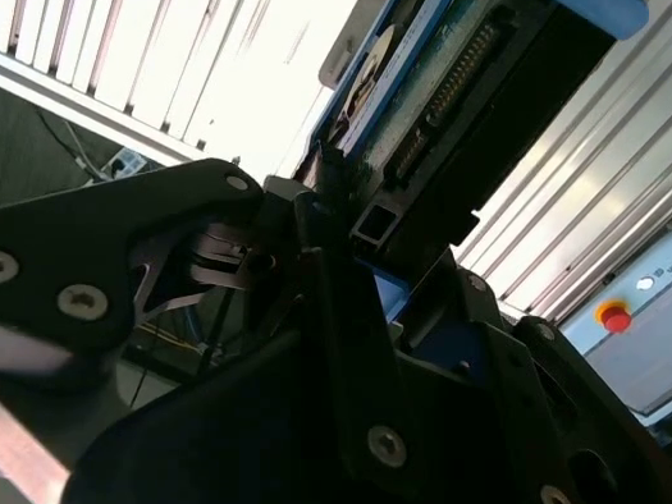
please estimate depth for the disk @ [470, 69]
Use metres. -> Its depth is about 0.104 m.
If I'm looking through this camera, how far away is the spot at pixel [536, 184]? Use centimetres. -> I'd say 54.0 cm.
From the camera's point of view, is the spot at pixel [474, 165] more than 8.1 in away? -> No
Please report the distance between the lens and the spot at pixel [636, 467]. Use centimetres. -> 9.1 cm from the camera.
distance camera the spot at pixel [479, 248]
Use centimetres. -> About 59.1 cm from the camera.
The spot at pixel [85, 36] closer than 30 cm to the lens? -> No
